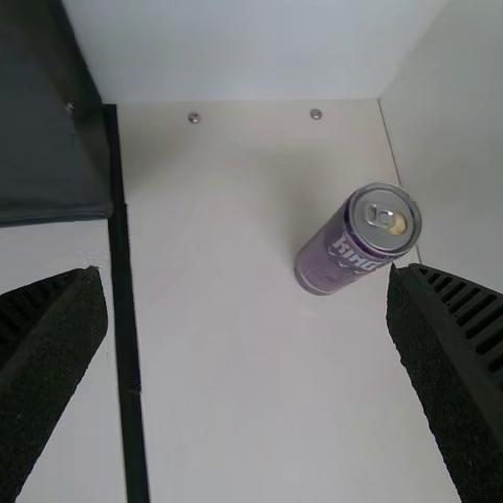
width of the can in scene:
51 millimetres
